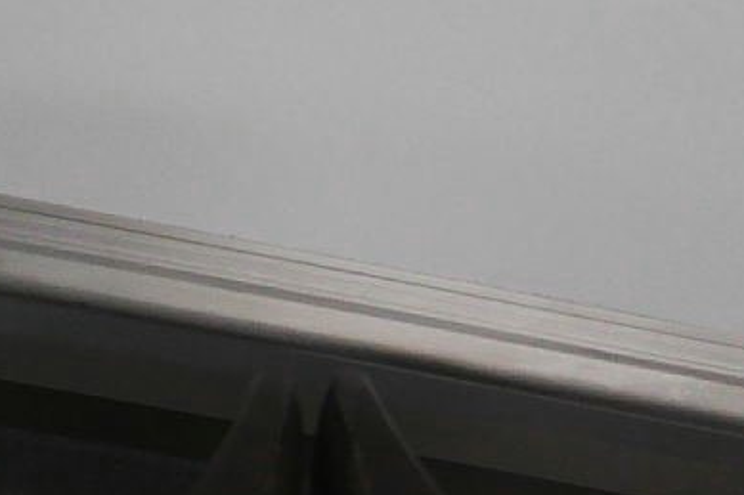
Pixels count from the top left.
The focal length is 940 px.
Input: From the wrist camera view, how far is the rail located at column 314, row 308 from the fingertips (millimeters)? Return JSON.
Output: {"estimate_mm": 79}
